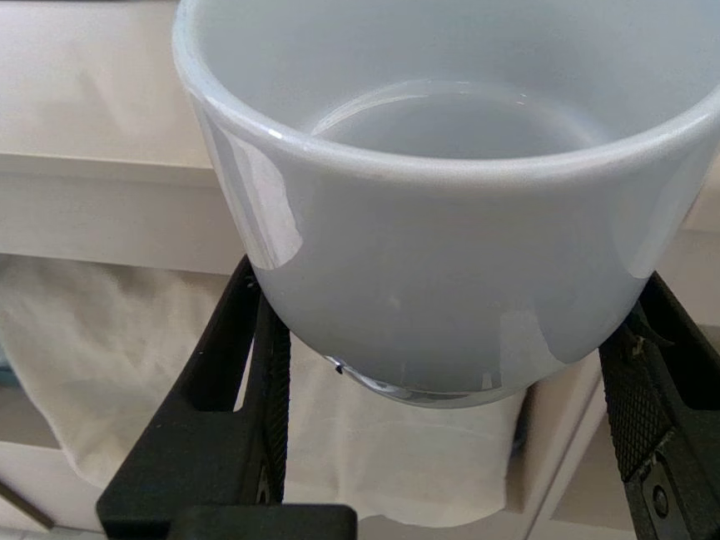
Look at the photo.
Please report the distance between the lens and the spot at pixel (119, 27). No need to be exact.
Approximately 49 centimetres.
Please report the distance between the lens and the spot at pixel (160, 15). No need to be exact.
Approximately 50 centimetres.
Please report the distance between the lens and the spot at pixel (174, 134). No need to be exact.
Approximately 35 centimetres.
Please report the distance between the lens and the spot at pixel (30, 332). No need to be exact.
Approximately 73 centimetres.
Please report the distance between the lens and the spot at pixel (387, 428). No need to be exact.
Approximately 64 centimetres.
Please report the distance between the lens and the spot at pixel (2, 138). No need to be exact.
Approximately 36 centimetres.
